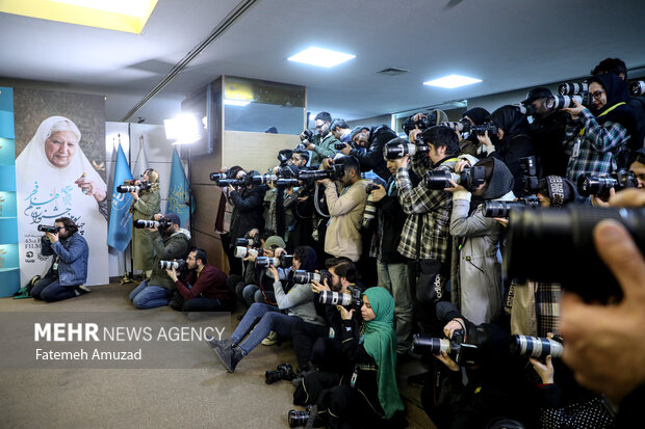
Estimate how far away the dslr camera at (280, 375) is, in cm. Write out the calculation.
Endpoints: (264, 376), (294, 371)
True size ~ 21.7 cm
Size in the image = sqrt((294 - 264)**2 + (376 - 371)**2) = 30 px
Focal length ~ 440 px
Depth = focal length * true size / size in the image = 440 * 21.7 / 30 = 318.3 cm
